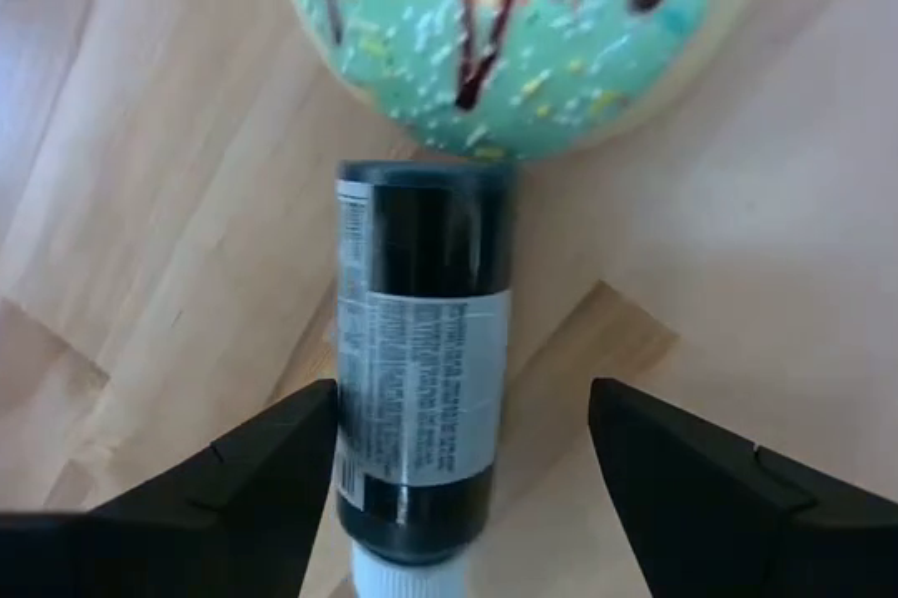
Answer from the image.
Input: From the hand camera, give the bottle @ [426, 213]'s vertical offset from the gripper centerline. (Unit: cm) Number only. Use signs: + is up.
Output: 3.9
Input: Which is closer, the green-frosted donut or the white label @ [419, 346], to the gripper fingertips?
Output: white label
Input: left/right distance from the fingertips to the bottle
(Unit: cm) Number only. Use signs: + is right.
Output: -0.9
